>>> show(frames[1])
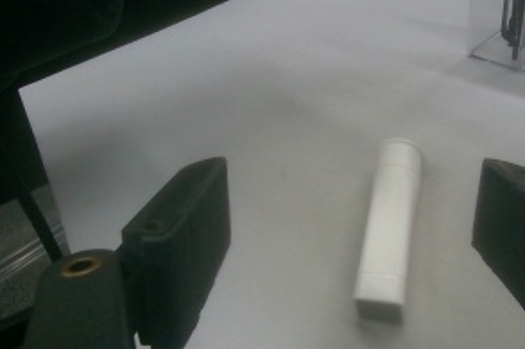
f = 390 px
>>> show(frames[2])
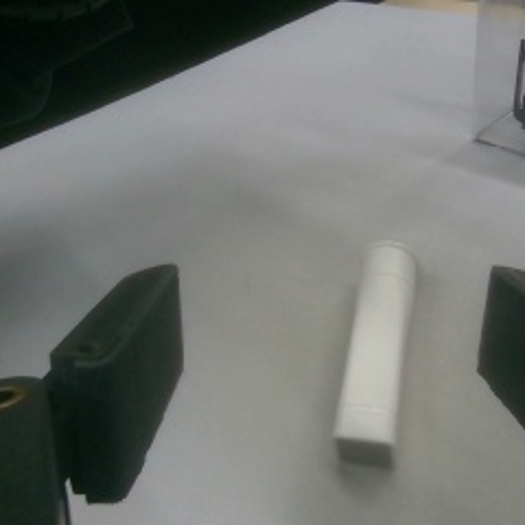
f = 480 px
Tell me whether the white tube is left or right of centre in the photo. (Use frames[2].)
Right.

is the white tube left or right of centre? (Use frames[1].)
Right.

